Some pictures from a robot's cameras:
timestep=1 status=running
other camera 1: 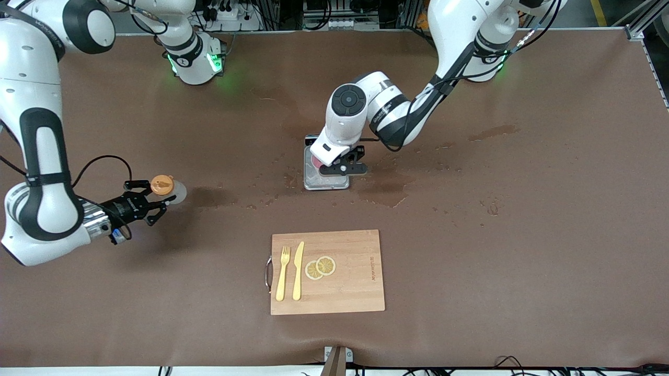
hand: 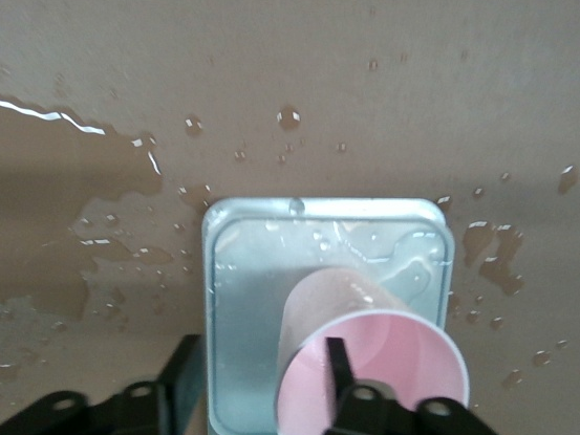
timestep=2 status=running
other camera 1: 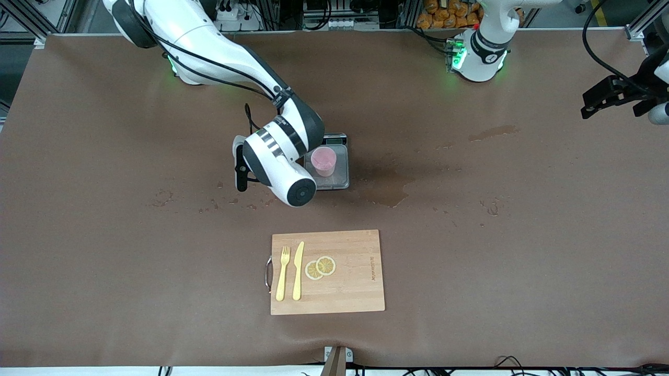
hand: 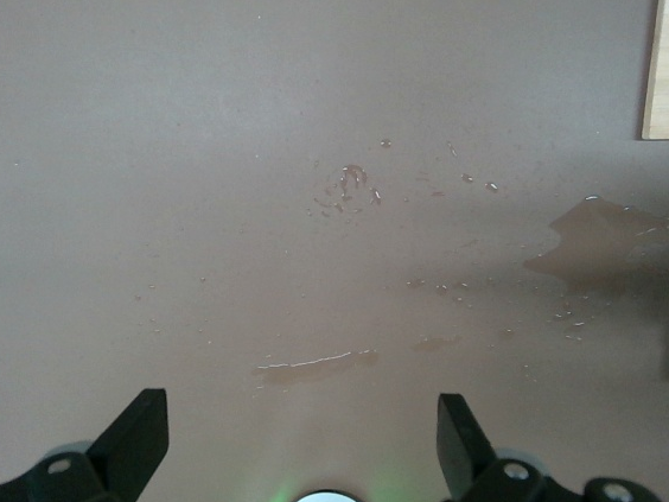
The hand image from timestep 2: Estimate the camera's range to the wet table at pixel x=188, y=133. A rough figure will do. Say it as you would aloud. Sixty-two centimetres
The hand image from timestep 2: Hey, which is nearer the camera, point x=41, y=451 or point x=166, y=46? Point x=166, y=46
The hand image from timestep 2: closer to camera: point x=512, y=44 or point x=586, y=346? Point x=512, y=44
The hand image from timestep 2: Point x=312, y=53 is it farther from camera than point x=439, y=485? No
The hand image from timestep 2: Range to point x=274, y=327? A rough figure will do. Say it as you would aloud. Sixty-eight centimetres
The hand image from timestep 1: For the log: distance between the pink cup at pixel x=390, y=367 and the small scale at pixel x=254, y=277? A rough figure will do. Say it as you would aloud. Nine centimetres
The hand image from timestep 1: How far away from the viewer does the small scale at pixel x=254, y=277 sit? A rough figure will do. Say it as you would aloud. Twenty-three centimetres
